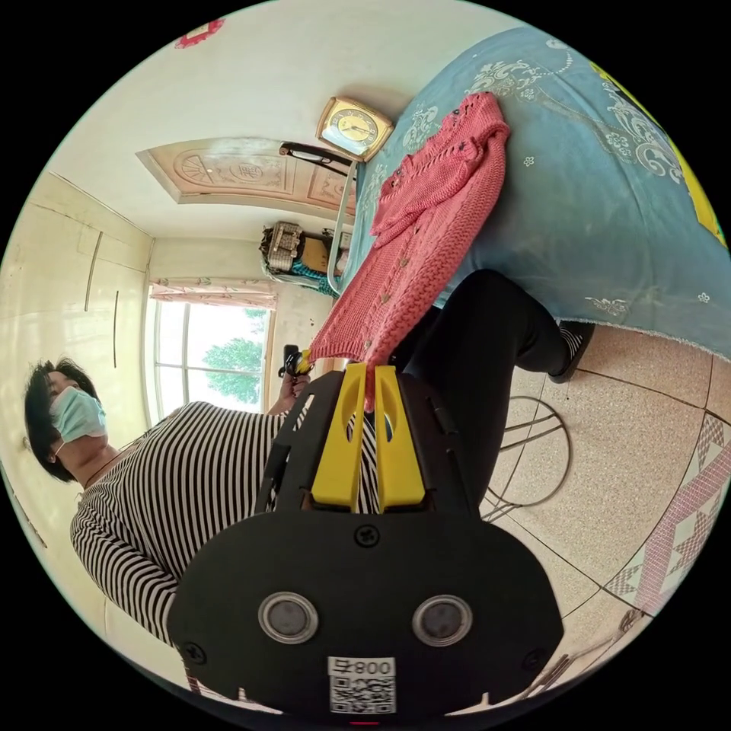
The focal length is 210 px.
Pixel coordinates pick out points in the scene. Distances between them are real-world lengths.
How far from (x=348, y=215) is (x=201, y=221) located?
166.3cm

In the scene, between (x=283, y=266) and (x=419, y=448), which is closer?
(x=419, y=448)

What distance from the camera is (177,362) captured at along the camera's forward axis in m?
2.40

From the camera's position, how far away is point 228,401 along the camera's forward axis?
9.277 ft

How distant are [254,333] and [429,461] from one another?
308.3cm

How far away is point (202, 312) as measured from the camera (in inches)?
92.12

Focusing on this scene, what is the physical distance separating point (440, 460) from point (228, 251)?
3.17 m

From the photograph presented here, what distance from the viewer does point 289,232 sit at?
177.1cm

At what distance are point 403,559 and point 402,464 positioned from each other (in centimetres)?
3.3

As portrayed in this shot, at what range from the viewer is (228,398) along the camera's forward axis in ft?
9.25

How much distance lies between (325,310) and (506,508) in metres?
2.81

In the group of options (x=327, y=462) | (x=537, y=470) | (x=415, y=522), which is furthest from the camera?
(x=537, y=470)

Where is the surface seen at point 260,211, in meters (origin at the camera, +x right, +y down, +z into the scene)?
(-1.017, -1.499, 1.519)

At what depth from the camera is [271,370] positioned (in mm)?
2759

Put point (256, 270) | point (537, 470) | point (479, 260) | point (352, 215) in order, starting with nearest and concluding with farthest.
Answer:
point (479, 260) → point (537, 470) → point (352, 215) → point (256, 270)

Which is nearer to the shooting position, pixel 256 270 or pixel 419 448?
pixel 419 448

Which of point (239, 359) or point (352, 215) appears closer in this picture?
point (352, 215)

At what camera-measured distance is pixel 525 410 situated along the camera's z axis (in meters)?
0.57

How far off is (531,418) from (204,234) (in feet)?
11.34

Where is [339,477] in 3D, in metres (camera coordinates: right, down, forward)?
(-0.009, 0.035, 0.064)

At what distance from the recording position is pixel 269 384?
281.1 centimetres

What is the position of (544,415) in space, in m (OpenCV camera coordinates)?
(0.532, 0.134, 0.500)

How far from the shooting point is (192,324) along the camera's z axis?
2.34 metres
